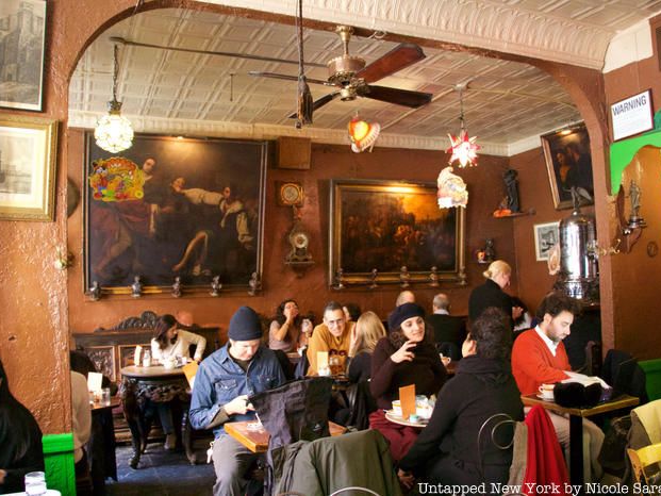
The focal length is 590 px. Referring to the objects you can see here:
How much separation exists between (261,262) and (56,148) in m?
5.42

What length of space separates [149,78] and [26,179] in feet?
12.5

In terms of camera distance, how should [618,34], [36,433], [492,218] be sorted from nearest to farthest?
[36,433]
[618,34]
[492,218]

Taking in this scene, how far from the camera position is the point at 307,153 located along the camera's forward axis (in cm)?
938

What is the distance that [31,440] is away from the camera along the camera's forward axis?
125 inches

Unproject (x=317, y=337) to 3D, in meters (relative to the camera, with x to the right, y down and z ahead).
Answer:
(-0.14, 1.01, 6.62)

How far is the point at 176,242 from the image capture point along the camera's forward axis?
28.4ft

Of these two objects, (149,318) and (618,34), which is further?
(149,318)

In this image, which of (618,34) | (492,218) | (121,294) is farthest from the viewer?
(492,218)

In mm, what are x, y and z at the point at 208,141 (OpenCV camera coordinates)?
(-1824, -1594, 8741)

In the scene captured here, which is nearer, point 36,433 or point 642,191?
point 36,433

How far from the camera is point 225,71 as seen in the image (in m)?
6.99

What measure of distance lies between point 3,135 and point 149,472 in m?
3.97

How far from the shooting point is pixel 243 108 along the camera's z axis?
8.41 metres

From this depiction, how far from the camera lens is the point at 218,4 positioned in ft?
14.9

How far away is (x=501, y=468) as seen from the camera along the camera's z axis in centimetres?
332

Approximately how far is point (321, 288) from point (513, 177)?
13.4 feet

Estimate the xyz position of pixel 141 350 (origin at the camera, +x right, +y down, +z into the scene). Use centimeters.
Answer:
(-247, 134, 765)

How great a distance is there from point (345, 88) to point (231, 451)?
270 centimetres

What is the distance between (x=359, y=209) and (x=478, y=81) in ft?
10.1

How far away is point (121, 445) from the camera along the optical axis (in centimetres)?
754

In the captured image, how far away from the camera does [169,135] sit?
8490 millimetres

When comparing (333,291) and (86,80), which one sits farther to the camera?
(333,291)
